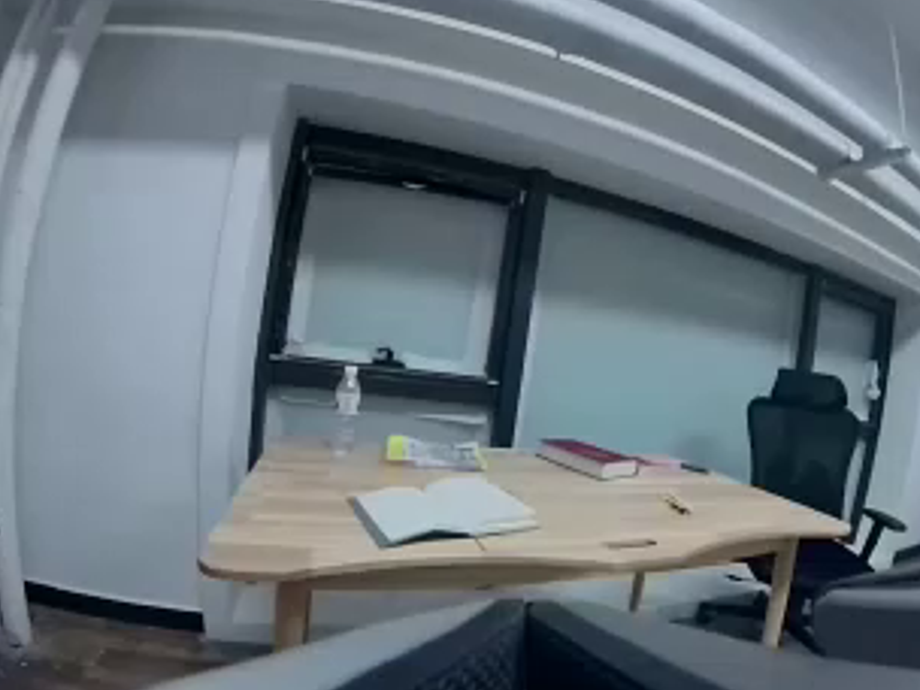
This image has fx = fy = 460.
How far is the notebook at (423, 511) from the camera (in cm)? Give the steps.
True span: about 30.9 cm
Edge pixels: (357, 519), (520, 501)
Span in pixels = sqrt((520 - 357)^2 + (519 - 501)^2) = 164 px
Depth = focal length * true span / span in pixels = 460 * 30.9 / 164 = 86.7 cm
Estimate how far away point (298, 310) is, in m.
1.576
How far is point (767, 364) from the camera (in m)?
2.413
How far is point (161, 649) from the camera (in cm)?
116.3
